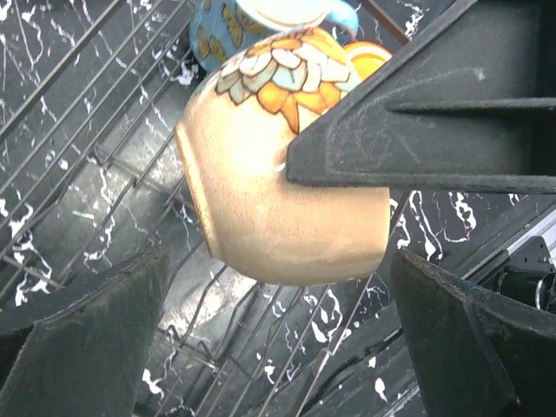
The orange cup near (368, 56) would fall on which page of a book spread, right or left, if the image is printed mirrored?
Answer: Left.
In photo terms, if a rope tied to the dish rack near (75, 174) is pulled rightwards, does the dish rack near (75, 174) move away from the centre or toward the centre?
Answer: Toward the centre.
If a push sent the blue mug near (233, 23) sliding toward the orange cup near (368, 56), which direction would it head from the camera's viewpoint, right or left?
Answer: Right.
